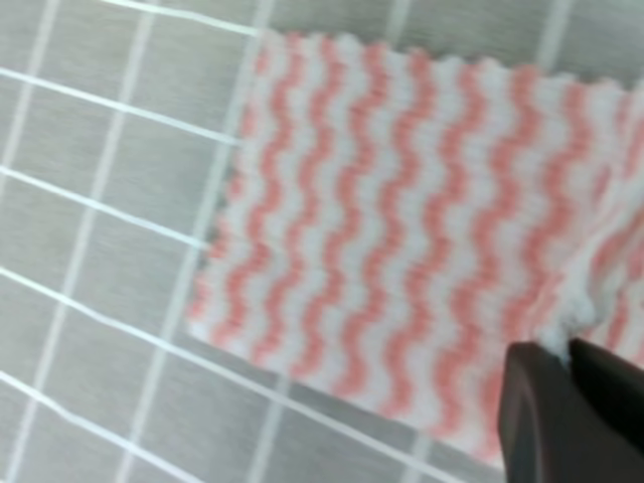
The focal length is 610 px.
Distance from camera: which is greater, the spot at pixel 432,111 or the spot at pixel 154,182?

the spot at pixel 154,182

Depth to the spot at pixel 110,454, please. [metres]

0.227 m

Which one is farther, camera-wise: the spot at pixel 27,59 or the spot at pixel 207,319?

the spot at pixel 27,59

Between the spot at pixel 308,94 and the spot at pixel 184,317, how far is it in metres?

0.089 m

What is the distance between the camera and the spot at pixel 308,94 in metres?

0.207 m

